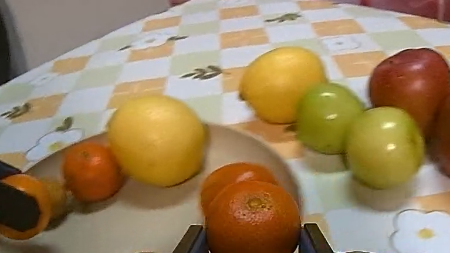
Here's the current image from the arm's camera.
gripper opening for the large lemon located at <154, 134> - 2 inches
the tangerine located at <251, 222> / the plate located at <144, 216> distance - 5 inches
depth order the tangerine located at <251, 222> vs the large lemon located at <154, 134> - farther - the large lemon
